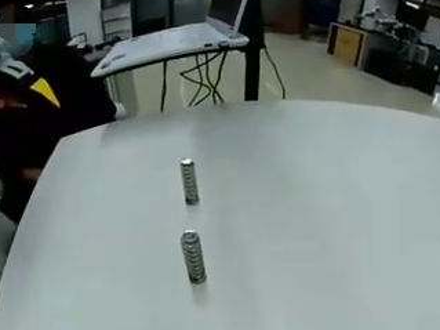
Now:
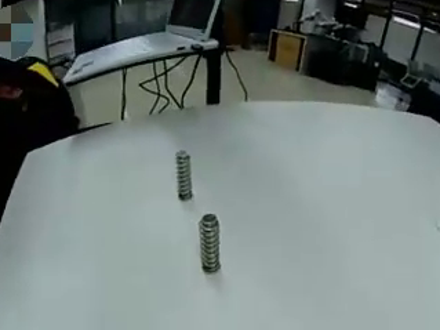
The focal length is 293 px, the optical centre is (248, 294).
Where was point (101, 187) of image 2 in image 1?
[118, 183]
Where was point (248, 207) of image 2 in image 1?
[253, 218]
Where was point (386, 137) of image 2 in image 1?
[425, 148]
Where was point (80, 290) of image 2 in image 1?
[81, 286]
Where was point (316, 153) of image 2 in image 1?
[341, 162]
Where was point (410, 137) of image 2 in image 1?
out of view
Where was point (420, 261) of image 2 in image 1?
[426, 294]
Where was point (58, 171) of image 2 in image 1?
[84, 163]
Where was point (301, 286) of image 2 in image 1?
[284, 309]
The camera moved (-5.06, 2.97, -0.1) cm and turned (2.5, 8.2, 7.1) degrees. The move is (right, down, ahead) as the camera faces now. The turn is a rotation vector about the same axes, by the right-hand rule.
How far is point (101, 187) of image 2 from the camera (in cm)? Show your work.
In image 1: (118, 183)
Lens distortion: too large to triangulate
Estimated depth ≈ 32.9 cm
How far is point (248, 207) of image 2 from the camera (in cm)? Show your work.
In image 1: (253, 218)
Lens distortion: small
Corrected for the turn = (253, 218) rotated by (-2.5, -8.2, -7.1) degrees = (202, 233)
Disparity in x = 202 − 248 = -46 px
Pixels from centre = 202 − 248 = -46 px
Depth = (focal length × move right − pixels from centre × move ahead) / disparity = (293 × (-5.06) − (-46) × (-0.1)) / (-46) = (-1482.58 − 4.6) / (-46) = -1487.18 / (-46) = 32.3 cm
